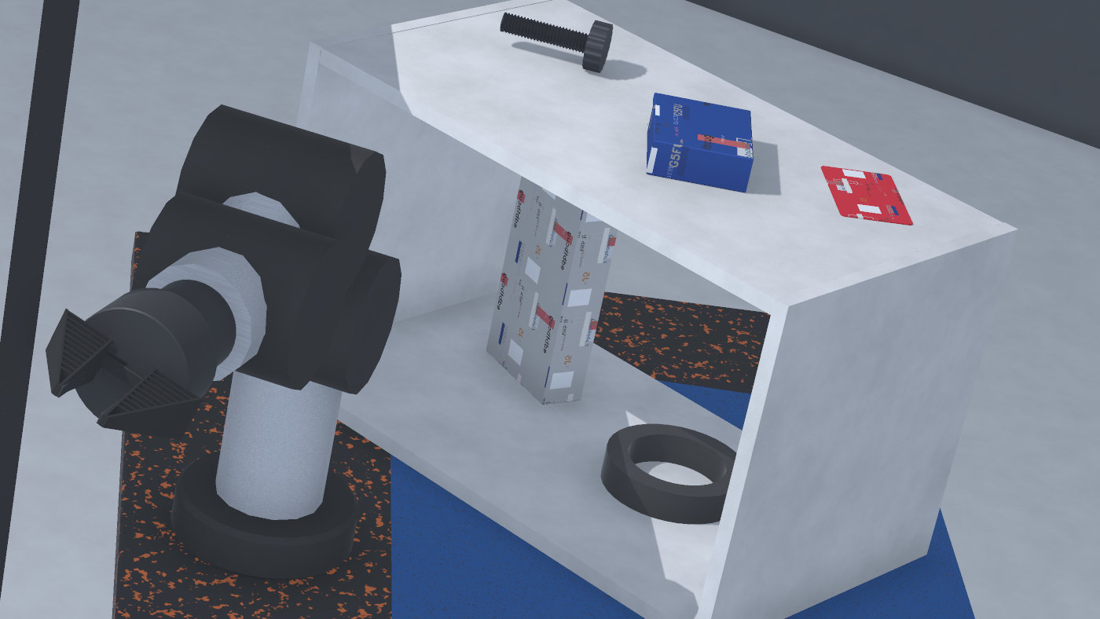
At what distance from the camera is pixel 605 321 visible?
267.4cm

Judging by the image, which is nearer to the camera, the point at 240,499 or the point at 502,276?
the point at 240,499

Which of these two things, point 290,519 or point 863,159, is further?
point 863,159

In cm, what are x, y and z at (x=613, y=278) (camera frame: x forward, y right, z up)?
(481.6, 9.6, 4.7)

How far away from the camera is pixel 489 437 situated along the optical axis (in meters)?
2.426

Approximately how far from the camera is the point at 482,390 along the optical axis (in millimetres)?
2493

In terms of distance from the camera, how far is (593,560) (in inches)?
90.09

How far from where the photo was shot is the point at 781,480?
219.8 centimetres

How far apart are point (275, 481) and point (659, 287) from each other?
2.653 metres

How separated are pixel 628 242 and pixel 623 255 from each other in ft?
0.175

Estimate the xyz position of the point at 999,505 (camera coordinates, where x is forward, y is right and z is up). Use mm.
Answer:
(4392, 623, -272)

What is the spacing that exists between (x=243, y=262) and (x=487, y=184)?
0.650 metres

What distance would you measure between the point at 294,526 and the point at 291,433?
0.234ft

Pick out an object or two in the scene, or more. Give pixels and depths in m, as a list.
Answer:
- box (550, 294): 2.464 m
- card (866, 195): 2.297 m

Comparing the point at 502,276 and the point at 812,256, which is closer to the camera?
the point at 812,256

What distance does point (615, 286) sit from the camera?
4.793 m

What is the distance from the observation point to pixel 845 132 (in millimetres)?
5534

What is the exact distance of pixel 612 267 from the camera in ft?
15.917
